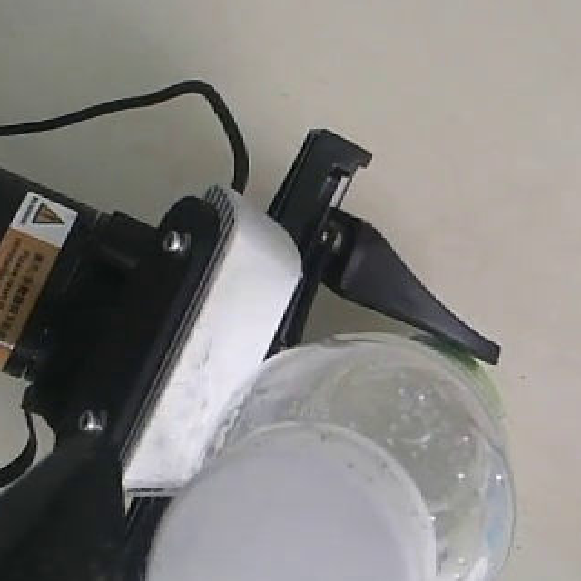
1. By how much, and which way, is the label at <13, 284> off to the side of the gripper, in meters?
My estimate is 0.098 meters to the left.
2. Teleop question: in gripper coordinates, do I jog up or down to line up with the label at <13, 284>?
Move the gripper down.
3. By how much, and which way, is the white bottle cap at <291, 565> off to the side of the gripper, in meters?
My estimate is 0.010 meters to the left.
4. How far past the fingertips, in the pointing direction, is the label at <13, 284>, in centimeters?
Looks like 13.9 centimeters.
